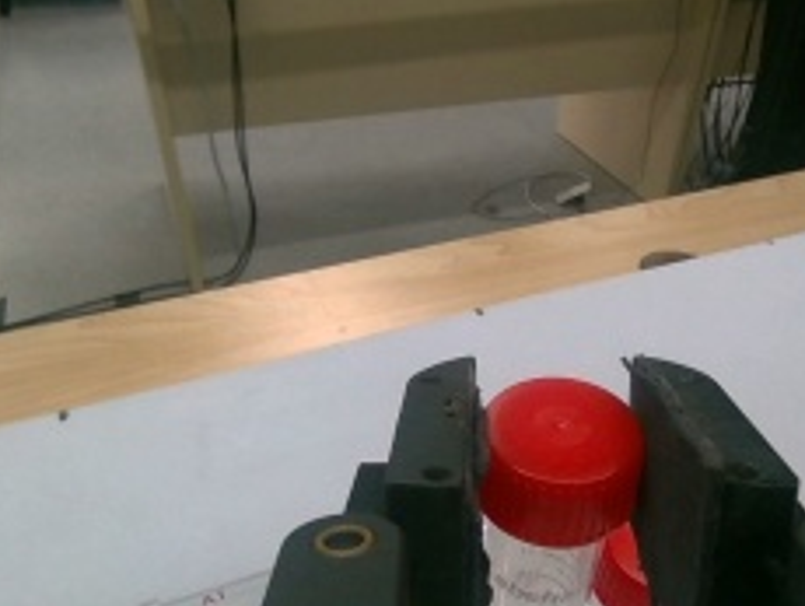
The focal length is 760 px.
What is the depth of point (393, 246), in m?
1.755
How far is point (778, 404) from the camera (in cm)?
35.1
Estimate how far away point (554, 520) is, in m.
0.097
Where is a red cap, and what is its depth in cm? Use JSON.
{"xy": [561, 481], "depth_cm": 9.5}
